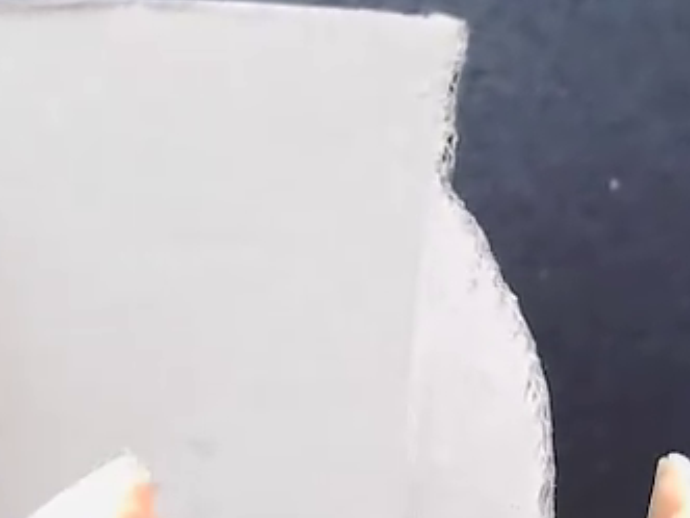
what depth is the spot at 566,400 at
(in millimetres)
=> 271 millimetres from the camera.
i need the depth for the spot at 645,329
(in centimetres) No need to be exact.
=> I'd estimate 27 centimetres.
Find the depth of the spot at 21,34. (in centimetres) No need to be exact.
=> It's about 20 centimetres away.
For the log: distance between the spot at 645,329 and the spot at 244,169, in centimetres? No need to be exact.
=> approx 13 centimetres
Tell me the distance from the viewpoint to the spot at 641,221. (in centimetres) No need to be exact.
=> Approximately 27 centimetres.
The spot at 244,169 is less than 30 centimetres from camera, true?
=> Yes
